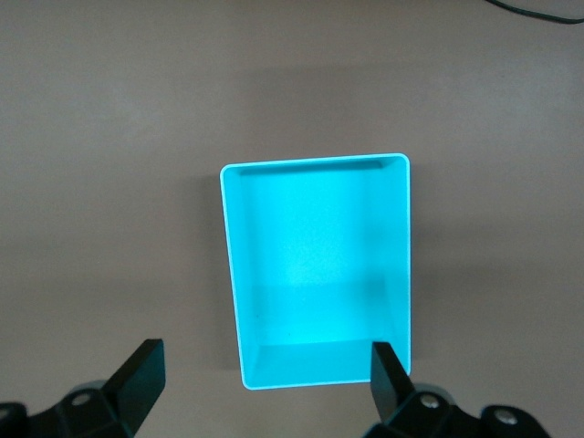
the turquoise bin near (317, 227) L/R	right
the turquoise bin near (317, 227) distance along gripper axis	39 cm
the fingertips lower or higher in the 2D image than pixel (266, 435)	higher
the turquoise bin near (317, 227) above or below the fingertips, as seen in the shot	above
